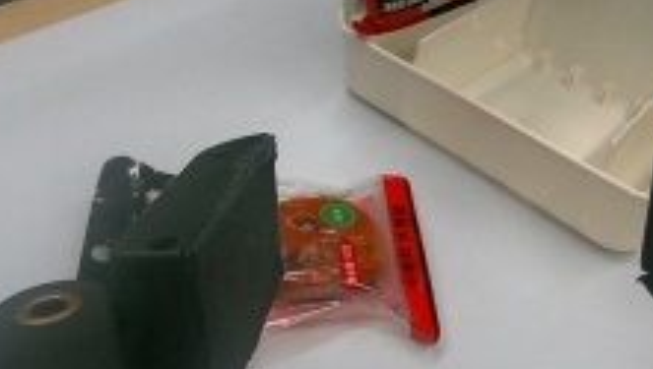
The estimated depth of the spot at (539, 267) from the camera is 31.8 centimeters.
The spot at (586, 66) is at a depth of 41.7 centimeters.
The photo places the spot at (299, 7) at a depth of 49.9 centimeters.
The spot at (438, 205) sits 34.9 centimeters from the camera.
